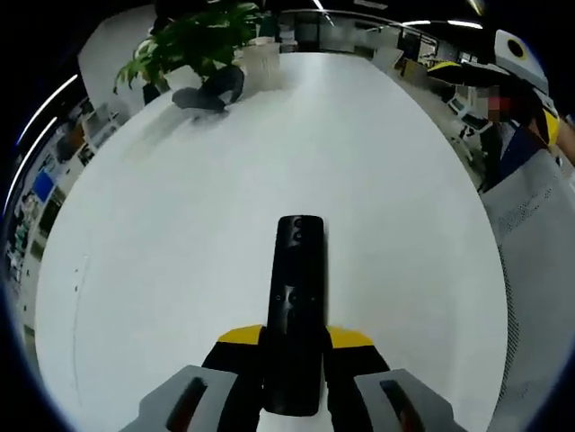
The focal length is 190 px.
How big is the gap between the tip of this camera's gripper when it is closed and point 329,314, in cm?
2.8

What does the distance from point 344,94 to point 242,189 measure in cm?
34.0

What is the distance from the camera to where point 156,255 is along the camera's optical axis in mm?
157

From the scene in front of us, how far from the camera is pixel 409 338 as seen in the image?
11.3 centimetres

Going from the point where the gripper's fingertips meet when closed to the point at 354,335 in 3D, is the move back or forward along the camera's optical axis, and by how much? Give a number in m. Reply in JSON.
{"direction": "back", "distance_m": 0.036}

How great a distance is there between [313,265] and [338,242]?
1.68 inches

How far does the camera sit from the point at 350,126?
0.252 metres

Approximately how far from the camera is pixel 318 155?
215mm

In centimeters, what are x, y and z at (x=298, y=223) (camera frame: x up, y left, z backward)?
(0.6, -0.1, -14.0)

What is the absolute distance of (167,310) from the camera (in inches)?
5.10

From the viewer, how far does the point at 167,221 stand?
0.580ft

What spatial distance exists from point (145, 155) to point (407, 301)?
463mm

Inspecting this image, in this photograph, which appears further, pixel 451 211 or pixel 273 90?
pixel 273 90

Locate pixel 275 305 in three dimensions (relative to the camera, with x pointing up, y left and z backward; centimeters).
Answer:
(-4.7, 1.4, -11.4)

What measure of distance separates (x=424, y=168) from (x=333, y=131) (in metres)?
0.138

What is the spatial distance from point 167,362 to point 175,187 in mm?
199

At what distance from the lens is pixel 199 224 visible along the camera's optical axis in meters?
0.172

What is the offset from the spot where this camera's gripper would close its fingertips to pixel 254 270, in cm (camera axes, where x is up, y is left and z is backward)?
(2.0, 3.2, -2.4)

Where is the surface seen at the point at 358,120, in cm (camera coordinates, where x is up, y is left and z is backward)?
(18.5, -10.0, -26.5)

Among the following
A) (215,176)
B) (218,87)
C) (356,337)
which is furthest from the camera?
(218,87)

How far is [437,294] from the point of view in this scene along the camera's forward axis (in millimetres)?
127

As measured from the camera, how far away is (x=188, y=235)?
167 millimetres

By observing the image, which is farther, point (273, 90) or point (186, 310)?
point (273, 90)

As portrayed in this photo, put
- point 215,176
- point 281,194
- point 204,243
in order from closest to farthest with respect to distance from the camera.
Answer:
point 204,243, point 281,194, point 215,176

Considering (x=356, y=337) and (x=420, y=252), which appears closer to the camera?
(x=356, y=337)

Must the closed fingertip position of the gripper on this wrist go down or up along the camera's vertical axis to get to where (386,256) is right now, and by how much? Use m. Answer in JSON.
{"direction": "up", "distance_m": 0.029}

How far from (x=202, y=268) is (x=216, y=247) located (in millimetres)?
23
